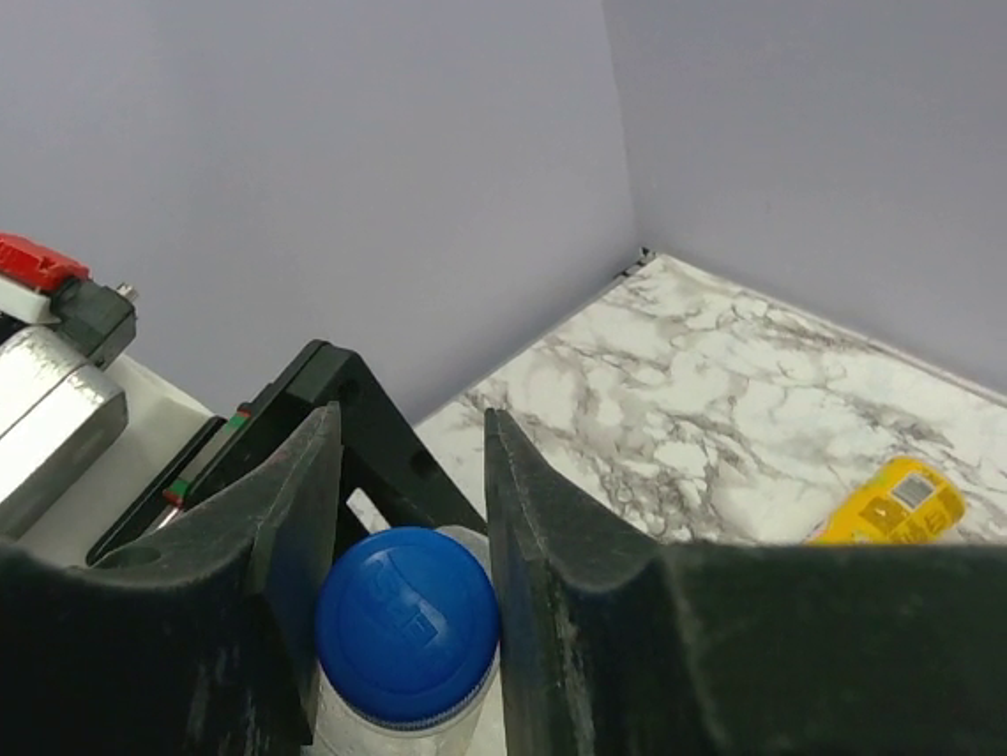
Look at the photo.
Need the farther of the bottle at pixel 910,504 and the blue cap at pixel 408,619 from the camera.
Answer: The farther one is the bottle.
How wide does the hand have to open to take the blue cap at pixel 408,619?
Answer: 1.1 inches
